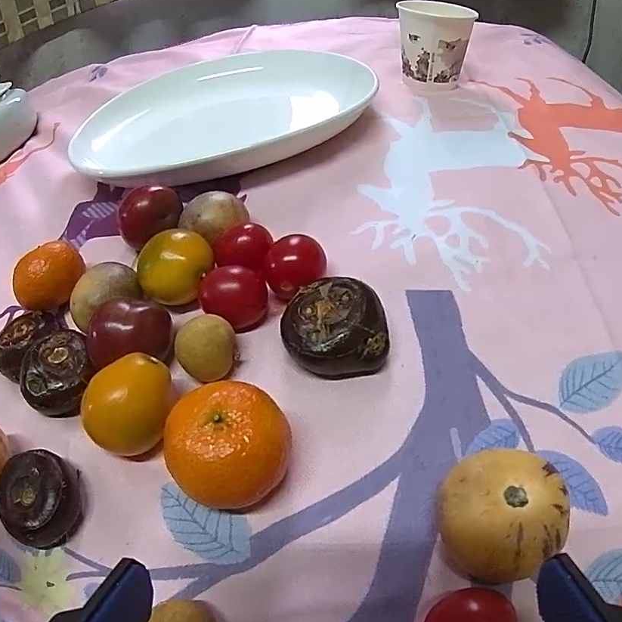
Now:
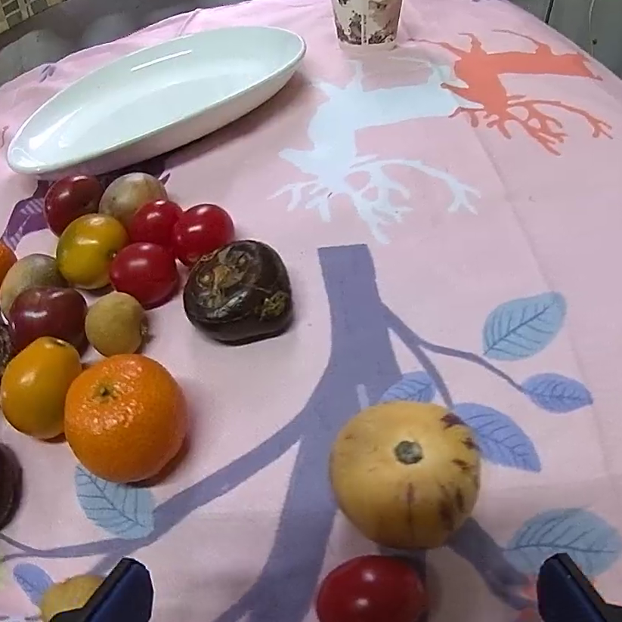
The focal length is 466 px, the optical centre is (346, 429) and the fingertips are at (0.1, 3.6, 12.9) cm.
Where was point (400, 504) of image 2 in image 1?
[511, 543]
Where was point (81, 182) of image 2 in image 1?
[159, 193]
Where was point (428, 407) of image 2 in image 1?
[528, 456]
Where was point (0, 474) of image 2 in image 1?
[66, 489]
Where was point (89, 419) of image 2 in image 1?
[202, 445]
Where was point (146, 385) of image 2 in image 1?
[261, 416]
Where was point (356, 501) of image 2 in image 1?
[468, 538]
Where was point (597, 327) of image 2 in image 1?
out of view
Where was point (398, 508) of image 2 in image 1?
[508, 546]
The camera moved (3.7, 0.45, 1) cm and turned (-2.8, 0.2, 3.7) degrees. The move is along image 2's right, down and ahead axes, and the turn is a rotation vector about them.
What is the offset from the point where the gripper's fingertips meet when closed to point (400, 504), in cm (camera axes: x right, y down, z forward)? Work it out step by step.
In image 1: (511, 543)
Lens distortion: too large to triangulate
Depth ≈ 12.5 cm
Right of the camera = (x - centre x) * depth / focal length = (400 - 346) * 12.5 / 466 = 1.4 cm
Down from the camera = (y - centre y) * depth / focal length = (504 - 429) * 12.5 / 466 = 2.0 cm
From the fingertips = (right, down, depth) - fingertips = (1.4, 2.0, 12.5) - (0.1, 3.6, 12.9) = (1.3, -1.6, -0.4) cm
Is that point where the fingertips would close? maybe
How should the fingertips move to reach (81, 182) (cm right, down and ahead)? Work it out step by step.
In image 1: (159, 193)
Lens distortion: too large to triangulate
Depth ≈ 20.7 cm
Right of the camera ≈ -15.2 cm
Down from the camera ≈ -14.1 cm
From the fingertips = (right, down, depth) - fingertips = (-15.2, -14.1, 20.7) - (0.1, 3.6, 12.9) = (-15.3, -17.7, 7.8) cm
Is that point where the fingertips would close? no
